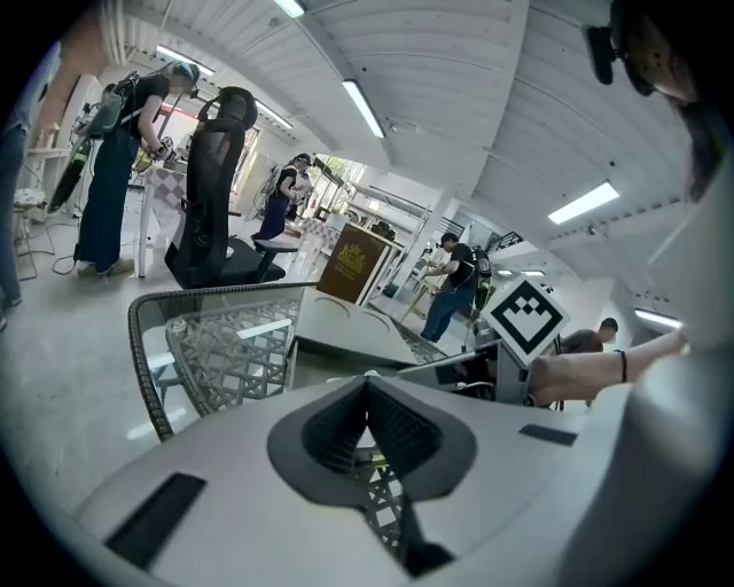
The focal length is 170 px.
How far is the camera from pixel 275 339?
27.6 cm

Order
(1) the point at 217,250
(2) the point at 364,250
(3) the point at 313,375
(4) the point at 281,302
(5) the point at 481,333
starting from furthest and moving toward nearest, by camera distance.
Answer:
(1) the point at 217,250
(2) the point at 364,250
(4) the point at 281,302
(3) the point at 313,375
(5) the point at 481,333

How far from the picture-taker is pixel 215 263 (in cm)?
55.8

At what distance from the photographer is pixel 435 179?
3182 mm

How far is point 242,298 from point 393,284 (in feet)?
11.394

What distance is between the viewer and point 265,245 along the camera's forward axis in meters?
0.666

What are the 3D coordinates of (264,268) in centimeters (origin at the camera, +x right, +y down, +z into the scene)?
(-46.5, -10.8, 73.8)

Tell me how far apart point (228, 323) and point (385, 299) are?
10.175 ft

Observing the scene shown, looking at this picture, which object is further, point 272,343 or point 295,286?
point 295,286

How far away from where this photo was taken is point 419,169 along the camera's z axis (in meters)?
3.234

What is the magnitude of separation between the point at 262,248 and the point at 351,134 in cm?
395.6

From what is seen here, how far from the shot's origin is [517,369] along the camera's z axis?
0.116 metres

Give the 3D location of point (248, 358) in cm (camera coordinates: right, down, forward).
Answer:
(-17.0, 9.7, 21.7)

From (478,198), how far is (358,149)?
2.997 metres

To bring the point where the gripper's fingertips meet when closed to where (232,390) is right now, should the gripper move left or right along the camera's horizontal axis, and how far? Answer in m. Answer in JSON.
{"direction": "left", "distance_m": 0.169}

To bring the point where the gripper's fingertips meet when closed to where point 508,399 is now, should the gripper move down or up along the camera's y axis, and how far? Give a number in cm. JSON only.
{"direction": "down", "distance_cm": 4.1}

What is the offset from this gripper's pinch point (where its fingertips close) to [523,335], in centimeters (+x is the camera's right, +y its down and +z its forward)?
(13.5, -1.4, 1.1)

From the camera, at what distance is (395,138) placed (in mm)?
2548

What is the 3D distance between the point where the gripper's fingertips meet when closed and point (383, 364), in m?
0.214

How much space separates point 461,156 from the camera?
7.009ft

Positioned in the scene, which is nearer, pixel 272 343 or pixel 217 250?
pixel 272 343

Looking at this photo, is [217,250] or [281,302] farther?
[217,250]

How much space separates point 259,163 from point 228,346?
559.9cm

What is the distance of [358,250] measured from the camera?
47.6 centimetres

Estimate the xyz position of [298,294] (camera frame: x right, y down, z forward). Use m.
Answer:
(-0.178, 0.006, 0.452)

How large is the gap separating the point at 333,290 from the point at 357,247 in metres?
0.150

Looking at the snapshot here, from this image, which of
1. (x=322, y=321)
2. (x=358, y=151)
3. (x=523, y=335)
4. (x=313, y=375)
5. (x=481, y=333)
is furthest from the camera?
(x=358, y=151)
